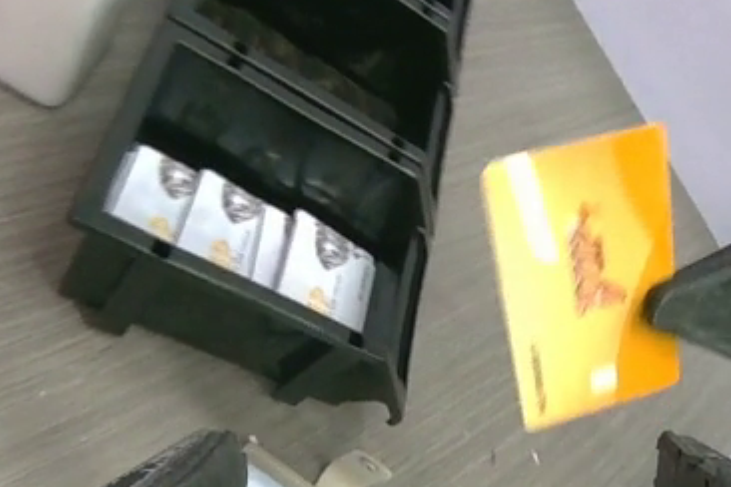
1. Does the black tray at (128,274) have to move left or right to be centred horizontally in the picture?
right
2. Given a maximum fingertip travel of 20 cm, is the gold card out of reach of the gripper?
no
